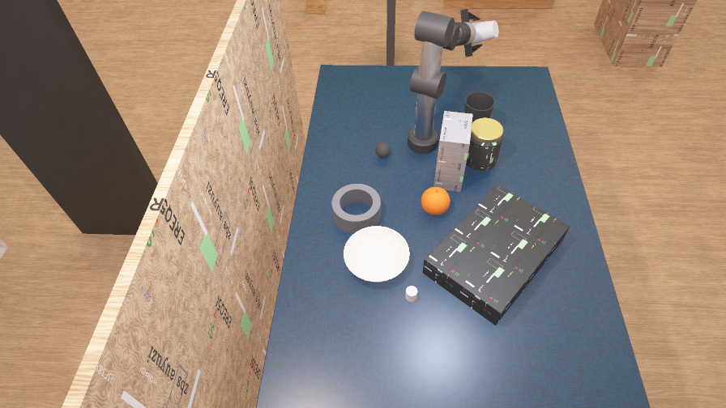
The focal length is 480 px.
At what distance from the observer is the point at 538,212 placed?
3.475 ft

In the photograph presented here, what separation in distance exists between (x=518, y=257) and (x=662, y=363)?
111.2cm

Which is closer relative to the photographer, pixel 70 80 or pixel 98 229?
pixel 70 80

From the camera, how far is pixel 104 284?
1967 mm

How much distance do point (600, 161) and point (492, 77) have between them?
3.759 ft

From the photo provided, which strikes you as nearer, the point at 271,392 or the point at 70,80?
the point at 271,392

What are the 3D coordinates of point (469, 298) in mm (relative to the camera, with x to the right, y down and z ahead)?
(212, 188, 960)

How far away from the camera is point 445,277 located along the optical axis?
0.977 metres

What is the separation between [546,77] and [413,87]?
0.551 m

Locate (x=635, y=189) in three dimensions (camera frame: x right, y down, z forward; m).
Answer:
(1.238, -0.068, 2.192)

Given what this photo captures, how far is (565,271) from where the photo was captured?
102.7 cm

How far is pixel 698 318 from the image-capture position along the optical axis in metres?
1.794

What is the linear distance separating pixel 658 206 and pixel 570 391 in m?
1.590

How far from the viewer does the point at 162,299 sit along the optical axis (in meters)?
0.703

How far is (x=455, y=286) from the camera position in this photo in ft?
3.180

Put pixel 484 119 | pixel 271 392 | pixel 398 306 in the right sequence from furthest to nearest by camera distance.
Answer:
pixel 484 119 > pixel 398 306 > pixel 271 392

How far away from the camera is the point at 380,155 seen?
1.233 m

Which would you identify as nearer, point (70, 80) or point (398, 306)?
point (398, 306)

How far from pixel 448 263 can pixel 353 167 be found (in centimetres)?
38.5

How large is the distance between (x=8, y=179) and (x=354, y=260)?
2166 mm

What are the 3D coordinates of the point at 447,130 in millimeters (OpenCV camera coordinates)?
(189, -163, 1075)

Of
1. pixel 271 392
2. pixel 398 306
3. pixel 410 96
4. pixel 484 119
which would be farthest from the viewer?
pixel 410 96

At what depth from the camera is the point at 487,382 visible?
887mm
